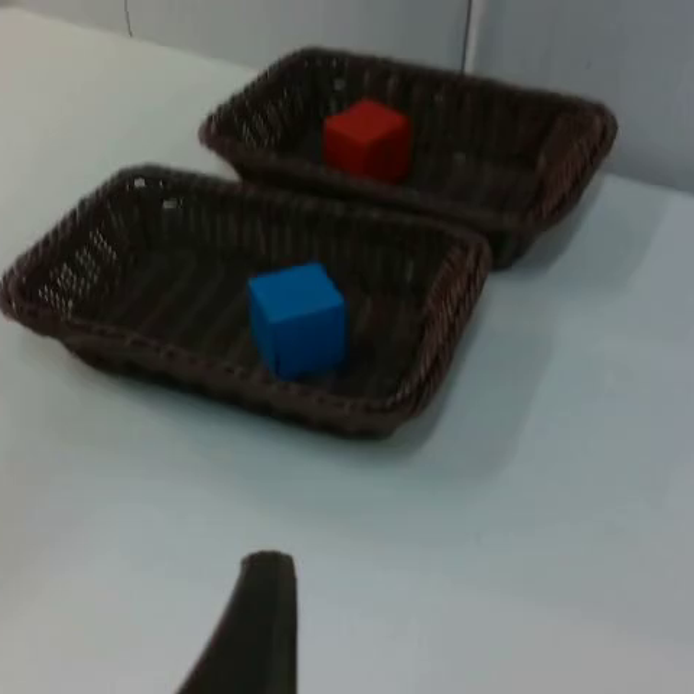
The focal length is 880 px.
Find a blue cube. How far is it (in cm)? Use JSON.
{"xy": [297, 304], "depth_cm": 54.1}
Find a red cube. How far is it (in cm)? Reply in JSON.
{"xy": [367, 138], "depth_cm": 67.7}
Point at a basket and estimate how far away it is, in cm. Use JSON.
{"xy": [506, 158], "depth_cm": 73.6}
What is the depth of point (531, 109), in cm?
71.4
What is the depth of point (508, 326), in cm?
61.5
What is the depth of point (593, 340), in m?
0.599
